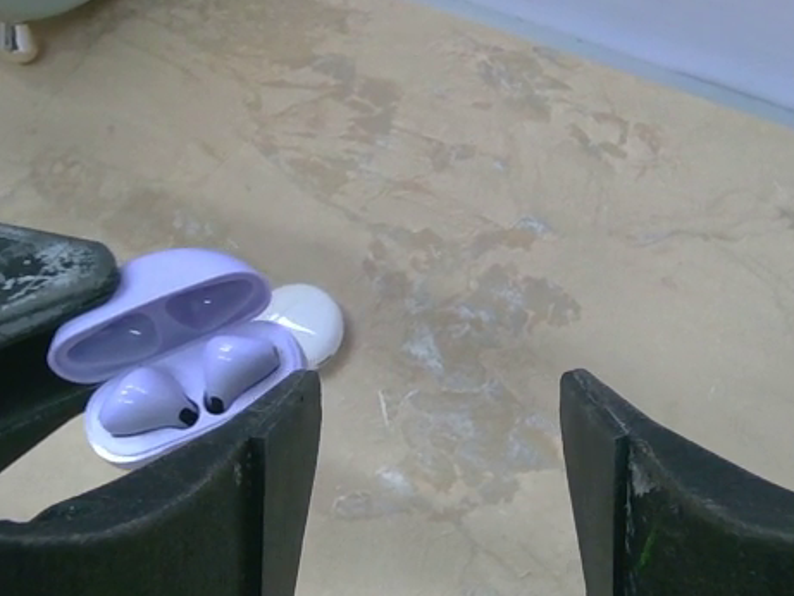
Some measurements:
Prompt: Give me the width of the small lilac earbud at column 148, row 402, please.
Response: That'd be about 17mm.

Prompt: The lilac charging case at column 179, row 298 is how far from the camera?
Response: Estimated at 146mm.

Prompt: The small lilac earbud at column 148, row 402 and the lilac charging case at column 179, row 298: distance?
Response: Just about 23mm.

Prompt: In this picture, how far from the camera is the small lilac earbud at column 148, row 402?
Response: I'd say 142mm.

